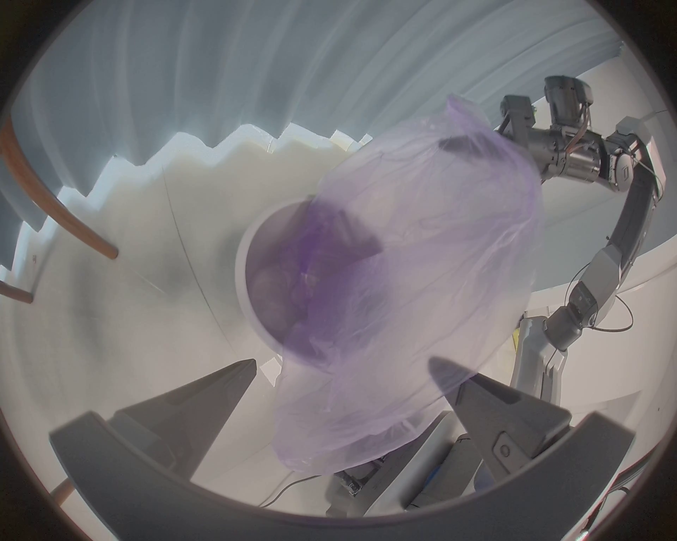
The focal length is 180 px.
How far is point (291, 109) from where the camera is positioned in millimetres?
422

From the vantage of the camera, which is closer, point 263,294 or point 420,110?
point 263,294

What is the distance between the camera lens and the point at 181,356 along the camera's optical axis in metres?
0.28

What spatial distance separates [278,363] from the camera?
0.37 m

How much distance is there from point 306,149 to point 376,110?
339mm

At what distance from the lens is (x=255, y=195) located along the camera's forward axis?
18.00 inches

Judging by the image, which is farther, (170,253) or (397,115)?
(397,115)

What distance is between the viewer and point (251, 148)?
1.604 ft

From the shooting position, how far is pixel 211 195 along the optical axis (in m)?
0.39

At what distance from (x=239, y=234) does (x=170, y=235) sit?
167mm

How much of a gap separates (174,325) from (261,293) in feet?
0.67

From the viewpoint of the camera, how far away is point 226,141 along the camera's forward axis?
1.468ft

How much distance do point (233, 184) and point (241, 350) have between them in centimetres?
42.7

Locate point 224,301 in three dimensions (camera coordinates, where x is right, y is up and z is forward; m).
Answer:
(-0.246, -0.067, 0.353)

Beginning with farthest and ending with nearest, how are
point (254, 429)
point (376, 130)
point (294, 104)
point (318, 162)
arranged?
point (376, 130) > point (318, 162) > point (294, 104) > point (254, 429)

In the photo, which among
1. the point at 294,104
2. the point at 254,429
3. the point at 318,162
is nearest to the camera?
the point at 254,429

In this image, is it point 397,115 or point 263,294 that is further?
point 397,115

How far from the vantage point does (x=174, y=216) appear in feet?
1.09

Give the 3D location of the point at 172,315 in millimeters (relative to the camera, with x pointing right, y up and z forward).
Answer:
(-338, -91, 289)

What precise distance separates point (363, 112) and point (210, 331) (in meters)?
0.90

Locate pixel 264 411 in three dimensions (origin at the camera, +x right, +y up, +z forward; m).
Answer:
(-0.161, -0.308, 0.319)

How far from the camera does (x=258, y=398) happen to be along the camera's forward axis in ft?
1.06

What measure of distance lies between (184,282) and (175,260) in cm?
5.6
